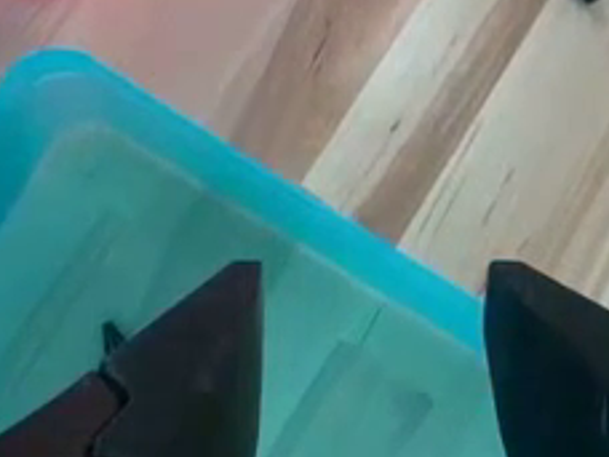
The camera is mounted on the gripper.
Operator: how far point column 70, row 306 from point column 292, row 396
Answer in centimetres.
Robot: Approx. 8.8 cm
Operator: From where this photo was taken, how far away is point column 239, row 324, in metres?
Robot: Approx. 0.087 m
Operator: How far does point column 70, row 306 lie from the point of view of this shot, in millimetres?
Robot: Approx. 318 mm
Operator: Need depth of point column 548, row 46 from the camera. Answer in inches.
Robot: Approx. 13.9 in
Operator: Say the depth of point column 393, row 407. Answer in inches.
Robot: Approx. 13.0 in
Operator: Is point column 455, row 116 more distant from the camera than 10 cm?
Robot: Yes
